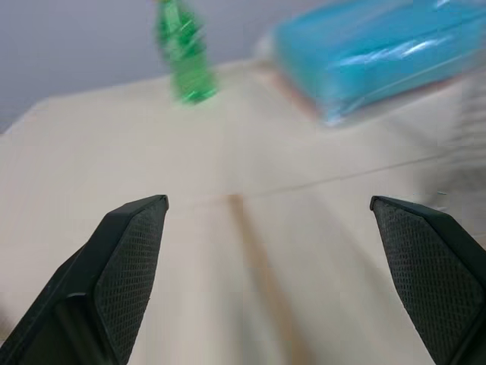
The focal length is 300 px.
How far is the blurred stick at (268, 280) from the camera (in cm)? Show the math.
True size ≈ 1.4 cm
Opposite edges: (257, 285), (276, 277)
Size in pixels = √((276 − 257)² + (285 − 277)²) = 21 px
Depth = focal length × true size ÷ size in pixels = 300 × 1.4 ÷ 21 = 20.0 cm
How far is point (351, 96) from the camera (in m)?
0.311
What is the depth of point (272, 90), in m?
0.462
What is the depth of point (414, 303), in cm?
7.7
